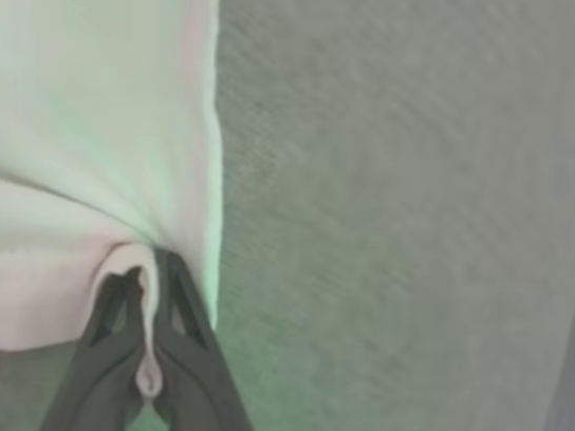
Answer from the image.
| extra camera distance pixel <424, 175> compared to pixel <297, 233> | 1.2 inches |
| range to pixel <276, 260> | 6.0 inches |
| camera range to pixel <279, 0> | 6.0 inches |
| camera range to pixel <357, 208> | 6.8 inches |
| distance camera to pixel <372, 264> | 6.9 inches |
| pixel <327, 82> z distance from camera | 6.5 inches |
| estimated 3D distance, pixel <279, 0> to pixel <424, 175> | 3.0 inches |
